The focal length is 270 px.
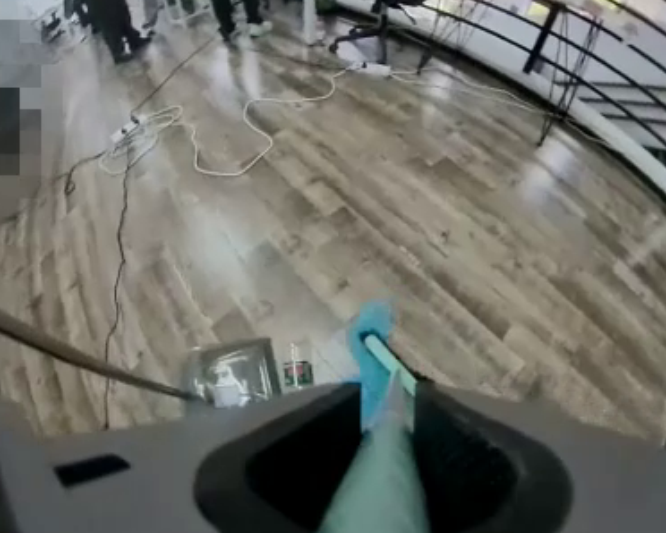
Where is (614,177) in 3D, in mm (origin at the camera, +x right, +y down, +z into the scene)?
(1530, -481, 938)

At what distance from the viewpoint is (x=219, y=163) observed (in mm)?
1085

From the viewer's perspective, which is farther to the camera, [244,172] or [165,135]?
[165,135]

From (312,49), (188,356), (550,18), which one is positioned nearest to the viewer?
(188,356)

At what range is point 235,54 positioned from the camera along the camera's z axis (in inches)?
63.19

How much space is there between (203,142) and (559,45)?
2.175 m

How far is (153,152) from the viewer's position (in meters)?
1.167

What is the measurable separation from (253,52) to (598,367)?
100.28 inches

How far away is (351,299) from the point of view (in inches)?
31.26

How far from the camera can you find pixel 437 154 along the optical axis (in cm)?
103.6

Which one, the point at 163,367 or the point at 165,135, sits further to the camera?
the point at 165,135

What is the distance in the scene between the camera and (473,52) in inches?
53.85

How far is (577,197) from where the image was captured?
0.897 metres

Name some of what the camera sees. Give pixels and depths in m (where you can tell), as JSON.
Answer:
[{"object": "bottle", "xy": [296, 372], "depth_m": 0.671}, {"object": "black railing", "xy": [606, 56]}, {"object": "teal broom handle", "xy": [364, 512]}]

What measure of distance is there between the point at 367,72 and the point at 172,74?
1.361 m

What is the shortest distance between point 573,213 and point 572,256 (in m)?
0.245

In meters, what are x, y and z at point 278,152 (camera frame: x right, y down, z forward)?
(-0.240, -0.469, 1.088)

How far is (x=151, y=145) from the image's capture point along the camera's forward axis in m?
1.193
